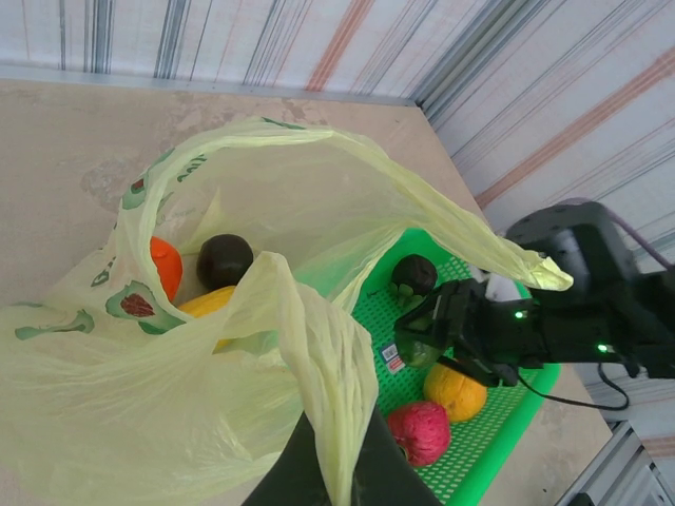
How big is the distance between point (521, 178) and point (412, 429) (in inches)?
22.11

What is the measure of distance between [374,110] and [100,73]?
18.05 inches

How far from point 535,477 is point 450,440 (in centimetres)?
21.1

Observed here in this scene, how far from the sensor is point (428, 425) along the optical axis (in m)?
0.43

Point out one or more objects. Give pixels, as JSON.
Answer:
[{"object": "orange fruit", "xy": [164, 269]}, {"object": "bag", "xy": [264, 200]}]

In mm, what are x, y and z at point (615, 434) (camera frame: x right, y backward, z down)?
(471, -679, 308)

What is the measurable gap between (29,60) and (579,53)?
80.6 cm

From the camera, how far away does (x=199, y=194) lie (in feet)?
1.55

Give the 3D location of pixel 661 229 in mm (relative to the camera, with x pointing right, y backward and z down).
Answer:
(514, -636, -33)

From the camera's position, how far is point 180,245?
45.5cm

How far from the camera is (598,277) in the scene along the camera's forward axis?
29.1cm

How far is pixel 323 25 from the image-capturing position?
2.062 ft

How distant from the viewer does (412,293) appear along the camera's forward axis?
0.55 meters

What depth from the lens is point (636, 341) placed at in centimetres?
28.5

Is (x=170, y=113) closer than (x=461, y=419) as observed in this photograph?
No

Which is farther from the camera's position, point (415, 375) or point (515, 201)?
point (515, 201)

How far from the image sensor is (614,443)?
667mm

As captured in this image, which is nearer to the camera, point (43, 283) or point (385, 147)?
point (43, 283)
